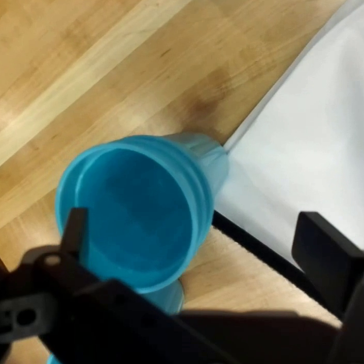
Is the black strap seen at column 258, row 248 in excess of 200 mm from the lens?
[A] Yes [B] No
A
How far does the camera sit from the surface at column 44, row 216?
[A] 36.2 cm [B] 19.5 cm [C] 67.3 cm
A
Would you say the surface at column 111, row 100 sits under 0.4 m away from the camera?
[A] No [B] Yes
B
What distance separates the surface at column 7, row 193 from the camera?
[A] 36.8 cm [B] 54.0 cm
A
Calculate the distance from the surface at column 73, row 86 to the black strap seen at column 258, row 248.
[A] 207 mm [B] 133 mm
A
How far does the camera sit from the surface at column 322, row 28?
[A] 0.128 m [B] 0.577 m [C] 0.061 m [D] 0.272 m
D
